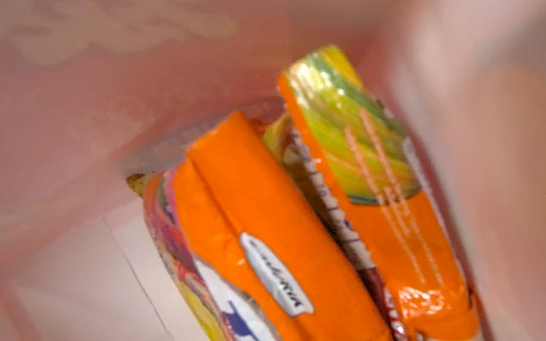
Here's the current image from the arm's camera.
distance from camera to point column 234, row 290: 93 millimeters.
range to point column 180, row 184: 98 millimeters.
3D dist point column 414, row 309 to point column 206, row 255: 53 millimeters.
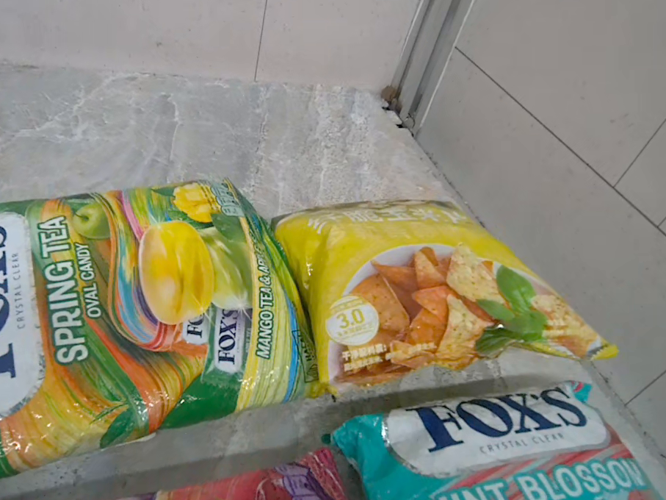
distance from camera to point column 263, row 314: 202 millimeters.
range to point column 146, row 328: 184 millimeters.
3D dist point column 284, row 254 to point column 657, row 79: 249 millimeters.
